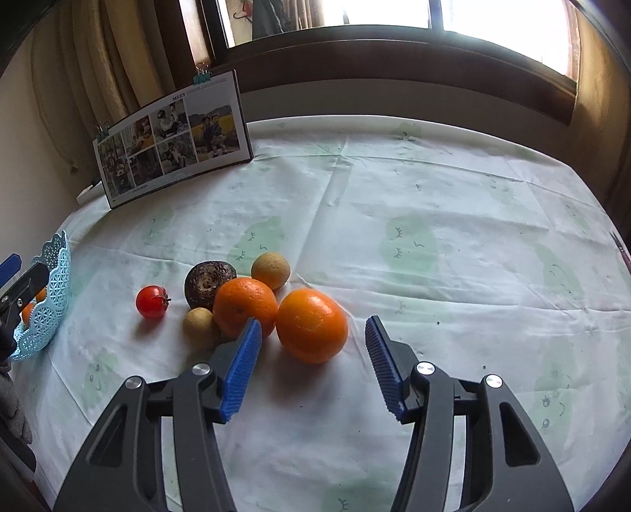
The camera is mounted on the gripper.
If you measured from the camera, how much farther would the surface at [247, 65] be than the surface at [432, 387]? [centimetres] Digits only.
45.5

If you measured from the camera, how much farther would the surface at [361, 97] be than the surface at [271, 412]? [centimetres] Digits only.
40.9

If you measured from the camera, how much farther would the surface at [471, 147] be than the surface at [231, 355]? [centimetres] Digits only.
19.5

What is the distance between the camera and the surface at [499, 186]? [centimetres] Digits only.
21.3

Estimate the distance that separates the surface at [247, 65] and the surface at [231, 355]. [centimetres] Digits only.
75.9

